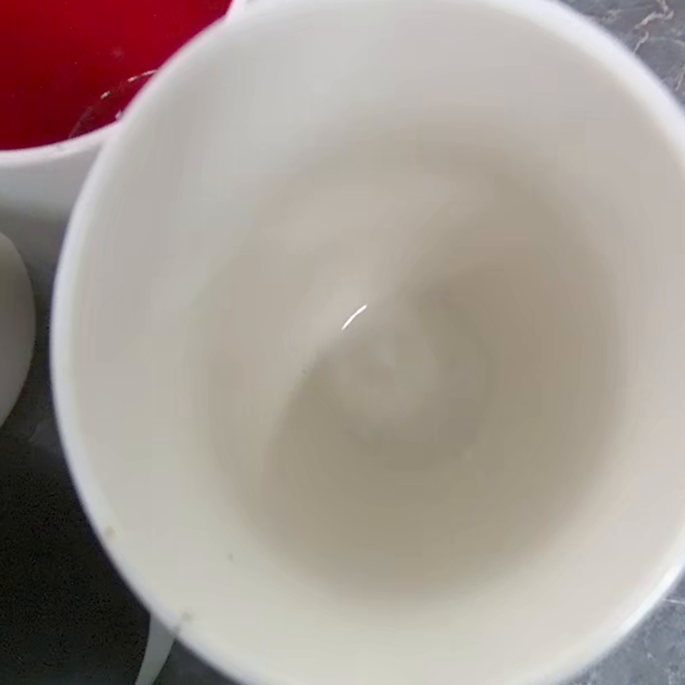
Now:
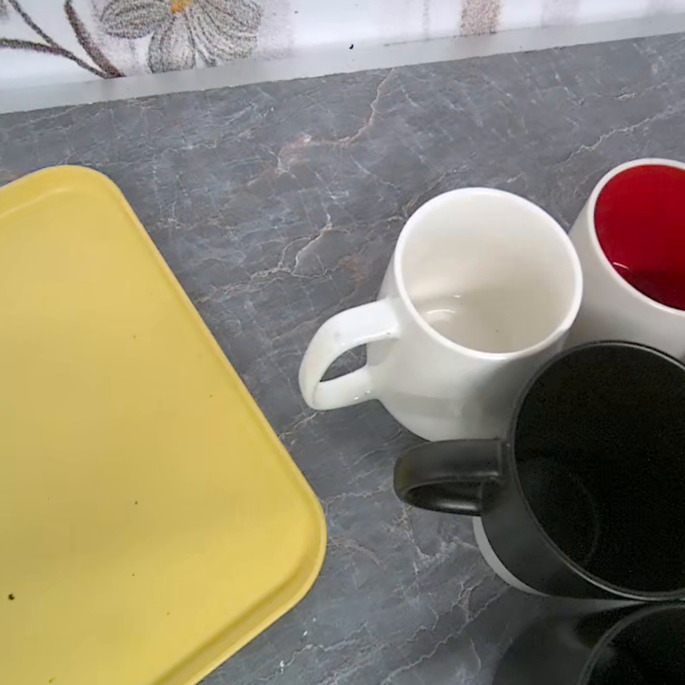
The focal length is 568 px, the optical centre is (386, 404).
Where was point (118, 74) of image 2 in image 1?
out of view
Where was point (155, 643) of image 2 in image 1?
out of view
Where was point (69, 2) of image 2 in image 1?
out of view
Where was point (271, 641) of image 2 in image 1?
out of view
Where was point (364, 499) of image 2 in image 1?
out of view
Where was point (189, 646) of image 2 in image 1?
out of view
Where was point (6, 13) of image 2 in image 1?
out of view
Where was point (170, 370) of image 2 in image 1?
out of view
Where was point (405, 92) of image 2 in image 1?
out of view
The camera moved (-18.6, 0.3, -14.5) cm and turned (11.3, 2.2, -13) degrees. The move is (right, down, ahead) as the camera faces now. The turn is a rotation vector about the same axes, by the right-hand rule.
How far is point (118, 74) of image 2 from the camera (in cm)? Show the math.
In image 1: out of view, so can't triangulate
Depth by eye ≈ 39.5 cm
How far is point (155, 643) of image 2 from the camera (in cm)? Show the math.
In image 1: out of view, so can't triangulate
Depth by eye ≈ 25.2 cm
